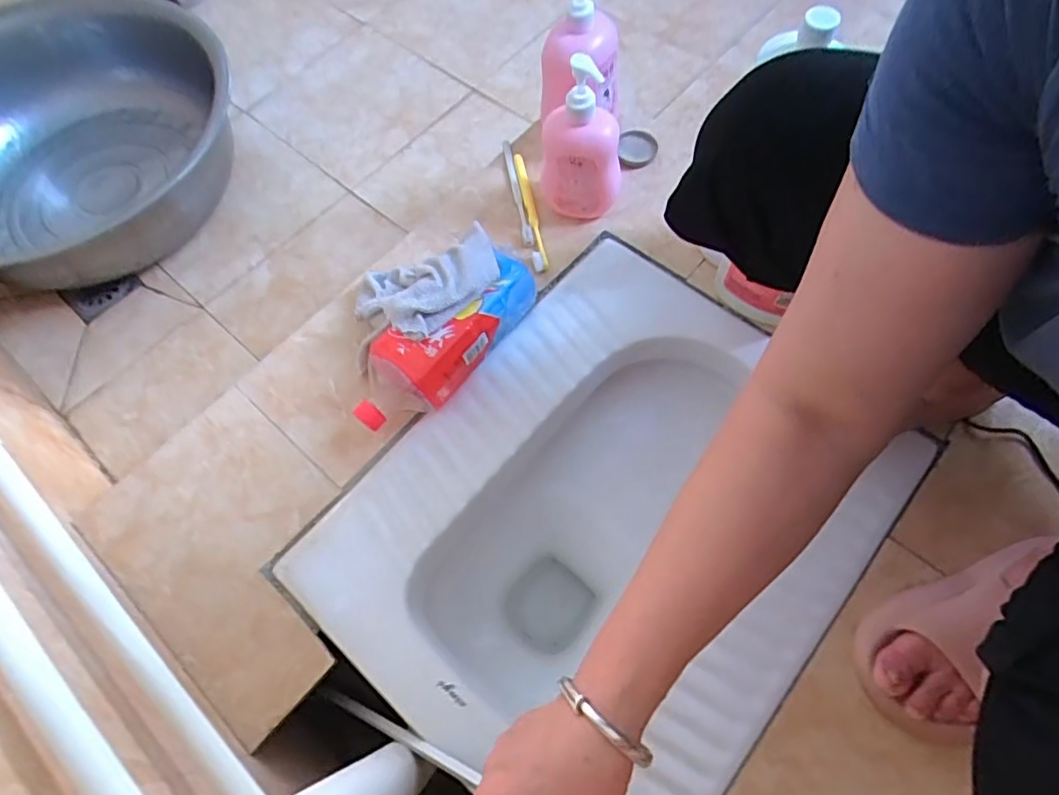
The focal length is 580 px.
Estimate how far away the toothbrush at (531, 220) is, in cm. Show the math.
Edge pixels: (517, 153), (543, 273)
Physical span across the view ≈ 14.5 cm
Apparent span = √((543 − 517)² + (273 − 153)²) = 123 px
Depth = focal length × physical span / apparent span = 580 × 14.5 / 123 = 68.4 cm
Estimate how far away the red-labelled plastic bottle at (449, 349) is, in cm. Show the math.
Edge pixels: (520, 261), (360, 421)
Physical span across the view ≈ 23.0 cm
Apparent span = √((520 − 360)² + (421 − 261)²) = 226 px
Depth = focal length × physical span / apparent span = 580 × 23.0 / 226 = 59.0 cm
